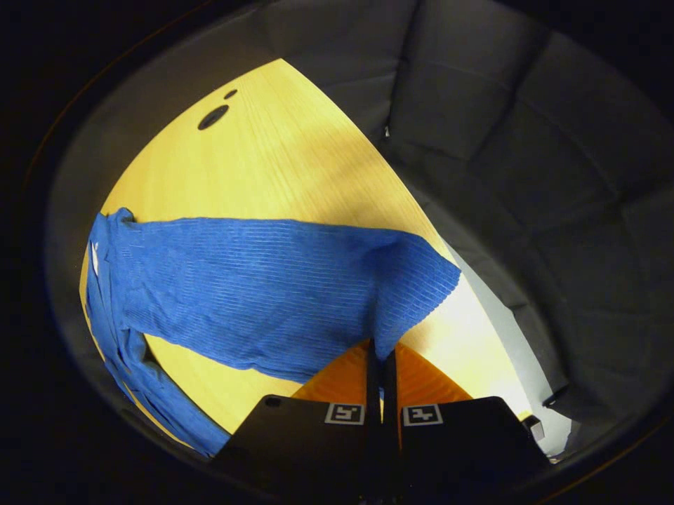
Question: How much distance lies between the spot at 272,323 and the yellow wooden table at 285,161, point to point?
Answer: about 0.160 metres

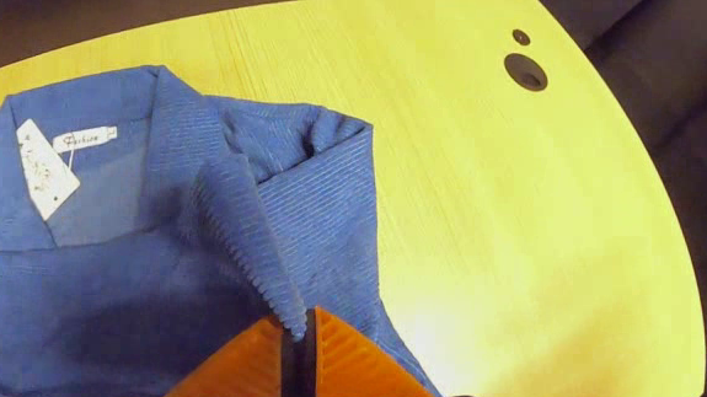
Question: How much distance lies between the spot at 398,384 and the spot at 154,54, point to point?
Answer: about 0.326 metres

